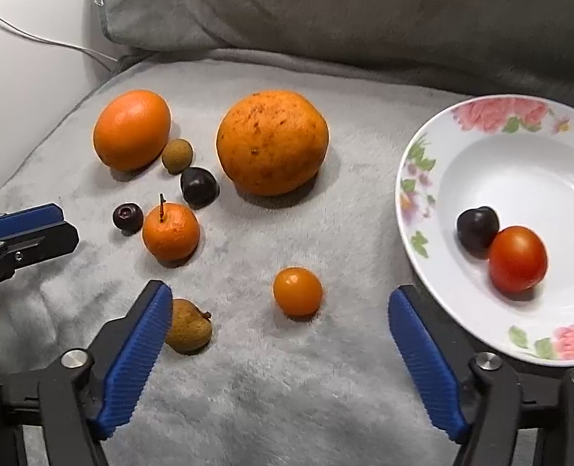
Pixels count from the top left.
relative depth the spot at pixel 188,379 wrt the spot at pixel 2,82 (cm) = -13.7
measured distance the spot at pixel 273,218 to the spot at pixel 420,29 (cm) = 18.0
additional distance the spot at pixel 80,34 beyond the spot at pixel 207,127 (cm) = 7.4
